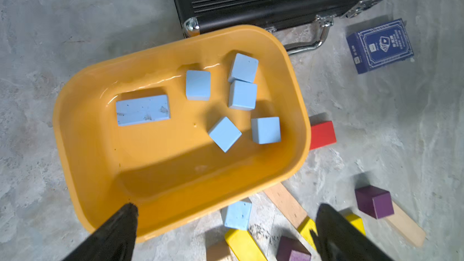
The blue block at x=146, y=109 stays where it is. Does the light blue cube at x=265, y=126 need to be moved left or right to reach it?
Left.
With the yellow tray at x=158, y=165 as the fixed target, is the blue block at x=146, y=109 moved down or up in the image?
Down.
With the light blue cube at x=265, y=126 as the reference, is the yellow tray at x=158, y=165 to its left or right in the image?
Left.
